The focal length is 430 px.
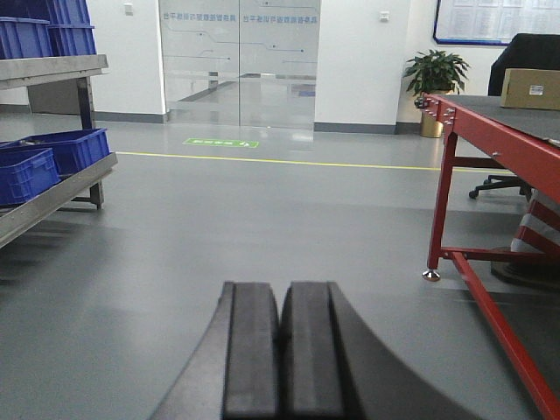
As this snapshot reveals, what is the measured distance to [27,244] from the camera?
7.143 ft

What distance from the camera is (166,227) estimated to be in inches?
95.00

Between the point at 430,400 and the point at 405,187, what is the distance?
3228mm

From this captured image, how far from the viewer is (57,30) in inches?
75.95

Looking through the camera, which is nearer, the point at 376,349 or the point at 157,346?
the point at 376,349

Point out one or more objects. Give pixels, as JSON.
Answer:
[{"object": "red worktop", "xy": [491, 131]}]

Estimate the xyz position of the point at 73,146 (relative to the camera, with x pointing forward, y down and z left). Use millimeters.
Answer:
(2101, -247, 1007)

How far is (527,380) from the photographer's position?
1247 mm

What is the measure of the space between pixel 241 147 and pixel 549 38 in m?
2.61

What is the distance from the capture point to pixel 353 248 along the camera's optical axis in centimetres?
222.5

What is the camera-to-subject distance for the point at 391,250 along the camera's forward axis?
2213mm

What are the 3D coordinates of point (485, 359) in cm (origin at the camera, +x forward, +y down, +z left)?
(147.8, 55.0, -69.3)

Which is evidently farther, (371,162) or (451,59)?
(451,59)

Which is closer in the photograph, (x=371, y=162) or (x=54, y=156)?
(x=54, y=156)

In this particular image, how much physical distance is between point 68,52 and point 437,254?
6.337 ft

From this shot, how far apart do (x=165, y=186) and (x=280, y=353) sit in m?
3.04

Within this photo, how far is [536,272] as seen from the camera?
1.94 metres

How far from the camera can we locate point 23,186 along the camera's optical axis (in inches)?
69.57
